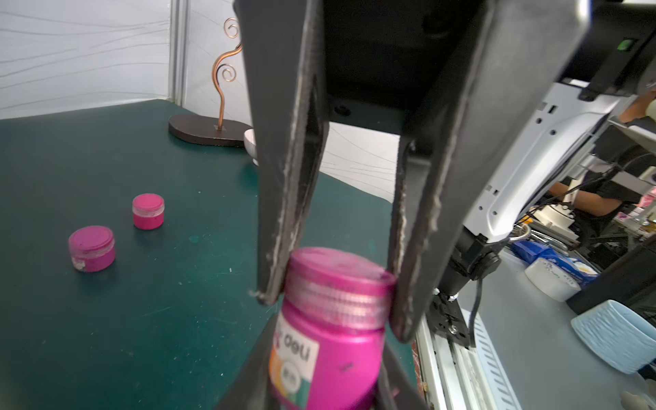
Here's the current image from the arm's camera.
point-to-point distance the point at (81, 383)–the point at (71, 79) (cm) = 52
greater camera distance (the point at (71, 79), the point at (81, 383)) = point at (71, 79)
distance camera to the point at (534, 161) (cm) = 28
